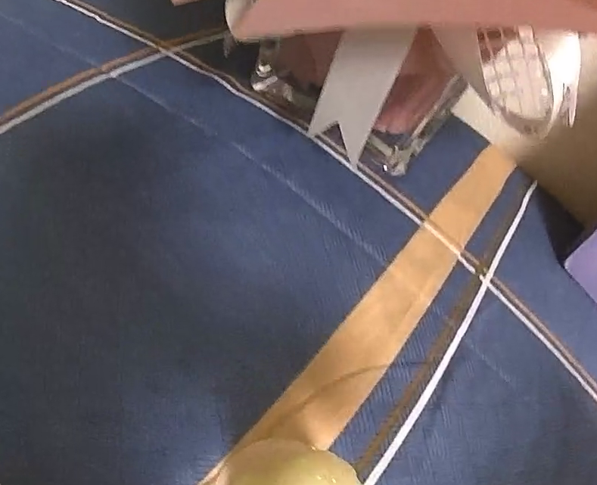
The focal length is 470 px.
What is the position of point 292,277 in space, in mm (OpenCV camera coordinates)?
(-3, 15, 194)

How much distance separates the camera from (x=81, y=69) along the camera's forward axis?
0.248 meters

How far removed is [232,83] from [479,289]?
0.185 m

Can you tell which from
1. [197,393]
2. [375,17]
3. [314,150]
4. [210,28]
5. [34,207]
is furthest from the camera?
[210,28]

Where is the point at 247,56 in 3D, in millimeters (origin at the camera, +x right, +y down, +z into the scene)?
(-32, -131, 304)

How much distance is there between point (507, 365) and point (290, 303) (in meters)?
0.113

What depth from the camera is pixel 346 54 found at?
0.189m

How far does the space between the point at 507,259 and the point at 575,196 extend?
0.442 feet

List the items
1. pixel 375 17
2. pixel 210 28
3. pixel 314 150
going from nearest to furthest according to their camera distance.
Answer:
pixel 375 17, pixel 314 150, pixel 210 28

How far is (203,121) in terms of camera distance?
243mm

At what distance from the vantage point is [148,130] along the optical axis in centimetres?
22.6

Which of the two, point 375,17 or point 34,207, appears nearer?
point 375,17

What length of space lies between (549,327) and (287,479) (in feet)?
0.646

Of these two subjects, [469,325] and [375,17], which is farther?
[469,325]

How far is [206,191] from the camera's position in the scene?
210 millimetres

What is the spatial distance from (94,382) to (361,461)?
3.88 inches

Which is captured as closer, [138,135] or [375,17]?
[375,17]

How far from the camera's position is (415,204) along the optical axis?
0.256 m

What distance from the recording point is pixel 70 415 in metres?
0.129

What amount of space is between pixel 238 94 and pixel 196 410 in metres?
0.191

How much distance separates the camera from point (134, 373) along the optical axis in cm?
14.6

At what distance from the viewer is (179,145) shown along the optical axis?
0.737ft

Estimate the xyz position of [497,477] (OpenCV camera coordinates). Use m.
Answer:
(0.087, 0.094, 0.166)
